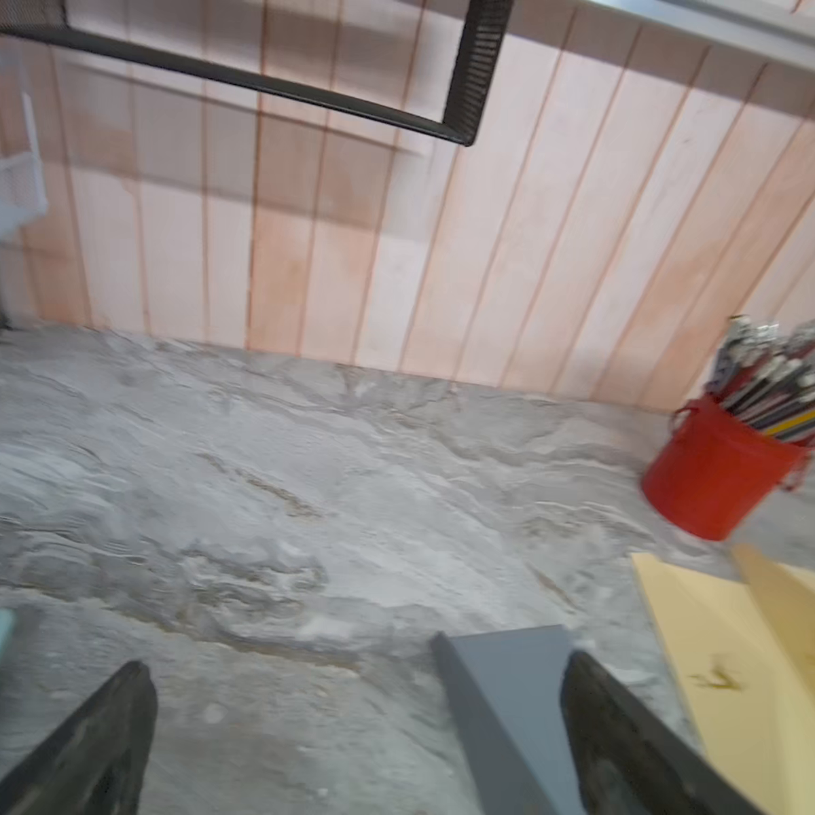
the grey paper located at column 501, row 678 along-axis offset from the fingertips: 12 cm
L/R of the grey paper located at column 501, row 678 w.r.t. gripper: Right
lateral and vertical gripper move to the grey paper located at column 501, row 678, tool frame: Right by 9 cm, then down by 17 cm
